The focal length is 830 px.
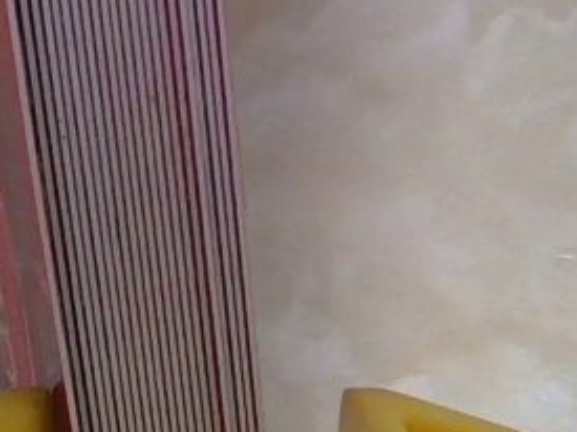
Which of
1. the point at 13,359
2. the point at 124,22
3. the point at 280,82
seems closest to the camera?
the point at 124,22

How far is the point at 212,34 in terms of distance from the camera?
79 millimetres

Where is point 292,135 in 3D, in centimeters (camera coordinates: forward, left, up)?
(16.2, -0.1, 1.6)

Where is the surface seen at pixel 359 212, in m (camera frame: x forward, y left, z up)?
(0.167, -0.014, 0.001)

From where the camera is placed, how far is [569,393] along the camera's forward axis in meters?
0.182

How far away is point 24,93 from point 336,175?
0.313 feet

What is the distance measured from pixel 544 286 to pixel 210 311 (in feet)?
0.350

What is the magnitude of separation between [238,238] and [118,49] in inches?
0.88

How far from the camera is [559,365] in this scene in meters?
0.180

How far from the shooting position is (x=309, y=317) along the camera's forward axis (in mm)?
173

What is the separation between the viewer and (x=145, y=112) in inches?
3.12

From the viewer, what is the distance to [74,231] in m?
0.080

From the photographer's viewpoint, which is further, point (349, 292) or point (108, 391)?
point (349, 292)

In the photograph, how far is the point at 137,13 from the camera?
0.077m

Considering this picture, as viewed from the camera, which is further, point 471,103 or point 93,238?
point 471,103

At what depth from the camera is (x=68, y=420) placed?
8.6 cm

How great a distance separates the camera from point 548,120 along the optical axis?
6.48 inches

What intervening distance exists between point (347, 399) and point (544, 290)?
9.0 cm

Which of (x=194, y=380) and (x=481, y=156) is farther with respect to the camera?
(x=481, y=156)

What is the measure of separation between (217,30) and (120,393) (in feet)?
0.126

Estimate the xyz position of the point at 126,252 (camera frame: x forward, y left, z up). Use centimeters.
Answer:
(8.2, 1.6, -0.4)

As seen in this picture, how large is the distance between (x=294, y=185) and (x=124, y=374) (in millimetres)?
84

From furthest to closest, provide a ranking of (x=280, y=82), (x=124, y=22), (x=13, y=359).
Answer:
(x=280, y=82)
(x=13, y=359)
(x=124, y=22)
